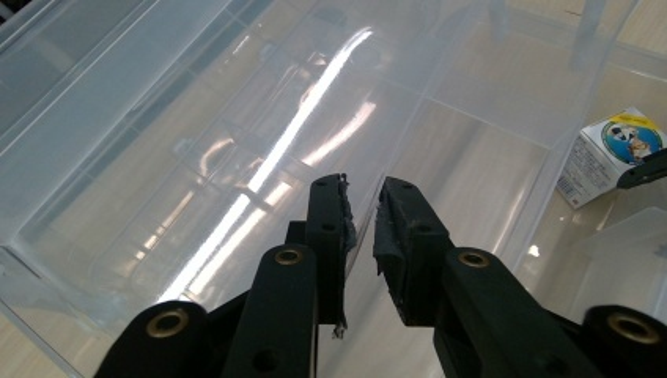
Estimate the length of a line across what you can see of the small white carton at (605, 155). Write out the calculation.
True size: about 4.1 cm
Endpoints: (583, 127), (620, 174)
Apparent size = sqrt((620 - 583)^2 + (174 - 127)^2) = 60 px
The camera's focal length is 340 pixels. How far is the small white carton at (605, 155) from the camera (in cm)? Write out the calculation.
Depth = focal length * true size / apparent size = 340 * 4.1 / 60 = 23.2 cm
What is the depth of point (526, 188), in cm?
30.6
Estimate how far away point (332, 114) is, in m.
0.356
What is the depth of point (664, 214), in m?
0.196
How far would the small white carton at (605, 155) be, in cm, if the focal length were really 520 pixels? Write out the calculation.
Depth = focal length * true size / apparent size = 520 * 4.1 / 60 = 35.5 cm
